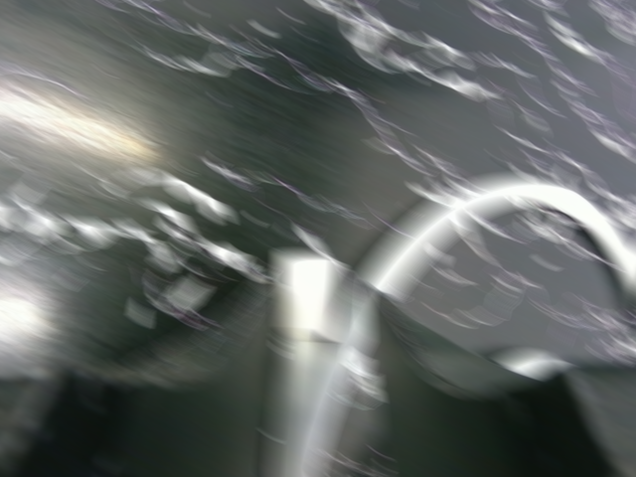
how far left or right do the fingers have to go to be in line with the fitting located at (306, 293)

0.4 cm left

